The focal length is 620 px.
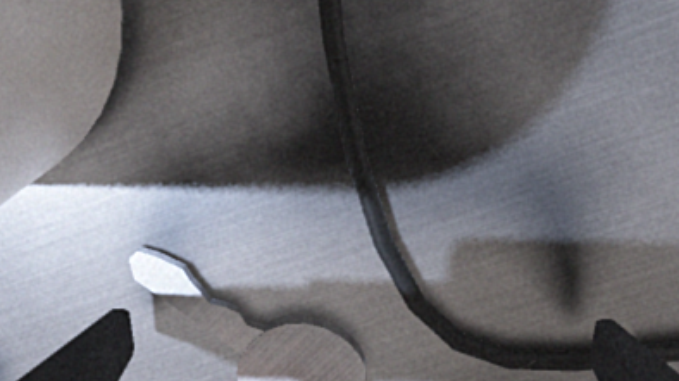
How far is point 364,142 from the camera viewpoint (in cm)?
10.6

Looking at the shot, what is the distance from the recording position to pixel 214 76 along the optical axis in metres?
0.103

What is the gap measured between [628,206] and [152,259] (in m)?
0.086

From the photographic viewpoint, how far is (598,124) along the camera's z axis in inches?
4.06

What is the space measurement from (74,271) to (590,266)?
0.096 metres

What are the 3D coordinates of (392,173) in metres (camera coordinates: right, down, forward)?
(0.009, -0.003, 0.108)

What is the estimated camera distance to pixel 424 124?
105 millimetres

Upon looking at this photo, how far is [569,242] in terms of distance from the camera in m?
0.112

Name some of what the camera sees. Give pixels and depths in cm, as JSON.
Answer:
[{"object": "key", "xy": [271, 352], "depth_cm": 12.1}]

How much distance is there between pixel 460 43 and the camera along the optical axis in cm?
9.9

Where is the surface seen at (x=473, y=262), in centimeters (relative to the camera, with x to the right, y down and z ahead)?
(2.5, 1.3, 11.4)

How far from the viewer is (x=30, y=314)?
12.3 centimetres

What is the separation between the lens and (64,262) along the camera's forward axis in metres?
0.118
